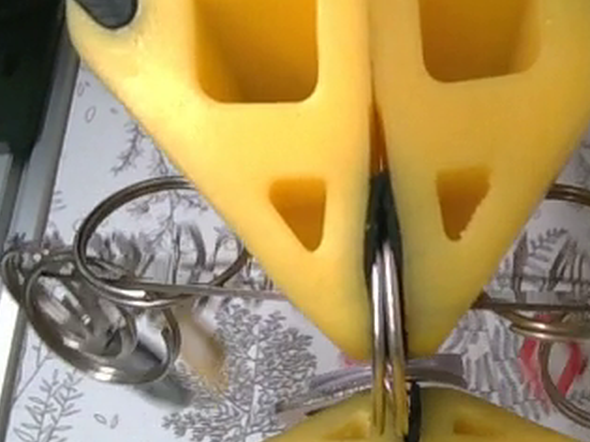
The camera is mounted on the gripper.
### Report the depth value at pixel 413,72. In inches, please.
2.4

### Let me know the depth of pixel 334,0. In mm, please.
60

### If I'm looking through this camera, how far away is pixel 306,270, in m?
0.063

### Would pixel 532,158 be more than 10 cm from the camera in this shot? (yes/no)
no

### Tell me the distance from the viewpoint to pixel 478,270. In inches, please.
2.5

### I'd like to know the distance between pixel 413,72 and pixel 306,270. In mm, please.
19

